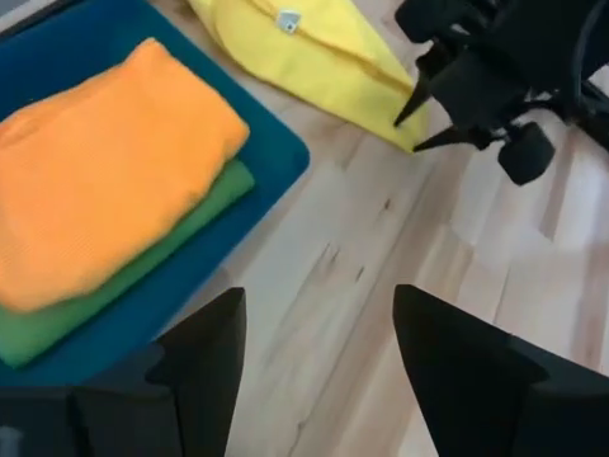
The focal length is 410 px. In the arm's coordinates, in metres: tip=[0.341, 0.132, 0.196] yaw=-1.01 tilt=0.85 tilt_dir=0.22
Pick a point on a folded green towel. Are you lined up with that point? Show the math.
Folded green towel: at (113, 279)
Spot straight below the gripper: (191, 377)
Offset right in the image: about -0.058 m
Offset up in the image: about 0.054 m
Image right, in the arm's axes = (cos(yaw), sin(yaw)) = (cos(-1.01), sin(-1.01)) = (0.532, -0.847)
Image up, in the arm's axes = (-sin(yaw), cos(yaw)) = (0.847, 0.532)
Move = offset right * image right + offset up * image up = -0.058 * (0.532, -0.847) + 0.054 * (0.847, 0.532) = (0.015, 0.078) m
Target = tip + move = (0.341, 0.132) + (0.015, 0.078) = (0.356, 0.210) m
Length of the move = sqrt(0.015^2 + 0.078^2) = 0.079 m
Lined up (within 0.02 m)? 0.079 >= 0.02, so no
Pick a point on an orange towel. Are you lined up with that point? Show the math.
Orange towel: at (80, 166)
Spot straight below the gripper: (191, 377)
Offset right in the image: about -0.085 m
Offset up in the image: about 0.107 m
Image right, in the arm's axes = (cos(yaw), sin(yaw)) = (cos(-1.01), sin(-1.01)) = (0.532, -0.847)
Image up, in the arm's axes = (-sin(yaw), cos(yaw)) = (0.847, 0.532)
Move = offset right * image right + offset up * image up = -0.085 * (0.532, -0.847) + 0.107 * (0.847, 0.532) = (0.045, 0.129) m
Target = tip + move = (0.341, 0.132) + (0.045, 0.129) = (0.386, 0.261) m
Length of the move = sqrt(0.045^2 + 0.129^2) = 0.137 m
Lined up (within 0.02 m)? 0.137 >= 0.02, so no
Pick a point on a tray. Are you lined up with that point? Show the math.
Tray: at (277, 146)
Spot straight below the gripper: (191, 377)
Offset right in the image: about 0.040 m
Offset up in the image: about 0.161 m
Image right, in the arm's axes = (cos(yaw), sin(yaw)) = (cos(-1.01), sin(-1.01)) = (0.532, -0.847)
Image up, in the arm's axes = (-sin(yaw), cos(yaw)) = (0.847, 0.532)
Move = offset right * image right + offset up * image up = 0.040 * (0.532, -0.847) + 0.161 * (0.847, 0.532) = (0.158, 0.052) m
Target = tip + move = (0.341, 0.132) + (0.158, 0.052) = (0.499, 0.184) m
Length of the move = sqrt(0.158^2 + 0.052^2) = 0.166 m
Lined up (within 0.02 m)? 0.166 >= 0.02, so no
